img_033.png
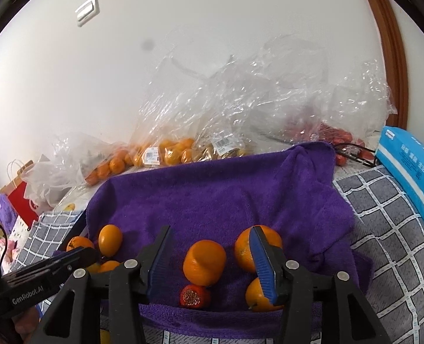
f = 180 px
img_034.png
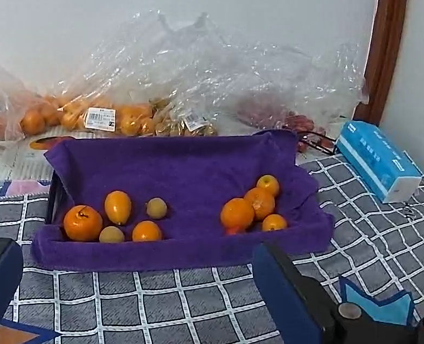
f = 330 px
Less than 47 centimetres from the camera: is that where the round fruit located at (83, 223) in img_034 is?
yep
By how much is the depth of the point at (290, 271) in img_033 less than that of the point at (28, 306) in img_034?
19.8 centimetres
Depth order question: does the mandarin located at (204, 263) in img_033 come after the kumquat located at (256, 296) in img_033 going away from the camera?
yep
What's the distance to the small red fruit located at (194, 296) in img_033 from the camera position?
around 11.2 centimetres
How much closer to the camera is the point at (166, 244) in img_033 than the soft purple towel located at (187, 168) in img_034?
40.3 centimetres
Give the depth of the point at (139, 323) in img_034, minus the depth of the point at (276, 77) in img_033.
9.2 centimetres
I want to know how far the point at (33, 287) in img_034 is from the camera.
around 28.0 centimetres
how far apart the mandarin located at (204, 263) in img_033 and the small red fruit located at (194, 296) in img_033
around 2.9 centimetres
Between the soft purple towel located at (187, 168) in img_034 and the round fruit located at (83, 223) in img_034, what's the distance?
around 20.2 centimetres
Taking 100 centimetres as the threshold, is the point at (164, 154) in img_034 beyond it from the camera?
nope
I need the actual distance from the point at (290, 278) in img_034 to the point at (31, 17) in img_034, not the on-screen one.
around 60.4 centimetres
